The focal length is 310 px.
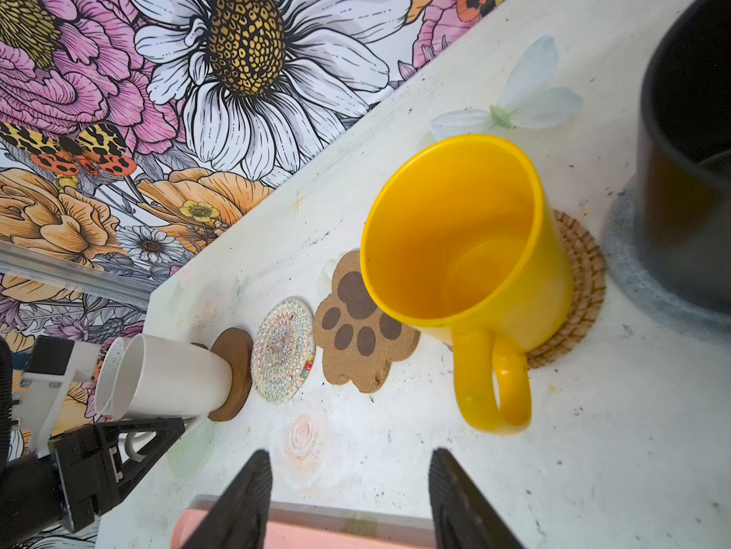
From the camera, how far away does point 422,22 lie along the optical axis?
32.9 cm

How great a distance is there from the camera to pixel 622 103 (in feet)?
0.68

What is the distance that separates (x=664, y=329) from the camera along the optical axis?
16.0cm

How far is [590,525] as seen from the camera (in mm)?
151

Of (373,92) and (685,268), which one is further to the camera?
(373,92)

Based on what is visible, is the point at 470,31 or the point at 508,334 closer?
the point at 508,334

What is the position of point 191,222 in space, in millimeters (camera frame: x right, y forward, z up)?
(-325, 556, 88)

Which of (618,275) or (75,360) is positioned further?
(75,360)

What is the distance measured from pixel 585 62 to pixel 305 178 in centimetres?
30.1

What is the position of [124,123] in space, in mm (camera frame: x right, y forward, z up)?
(-307, 382, 179)

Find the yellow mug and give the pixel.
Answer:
(466, 247)

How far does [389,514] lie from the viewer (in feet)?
0.69

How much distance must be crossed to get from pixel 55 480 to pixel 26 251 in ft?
1.97

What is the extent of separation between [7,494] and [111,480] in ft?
0.20

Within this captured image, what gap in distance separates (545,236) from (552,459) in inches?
4.93

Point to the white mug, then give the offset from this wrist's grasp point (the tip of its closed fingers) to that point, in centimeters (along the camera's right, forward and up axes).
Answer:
(171,375), offset (-19.0, 20.3, -4.0)

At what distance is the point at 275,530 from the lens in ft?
0.85

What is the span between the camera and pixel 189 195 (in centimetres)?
49.7

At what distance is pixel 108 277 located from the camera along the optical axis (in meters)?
0.68
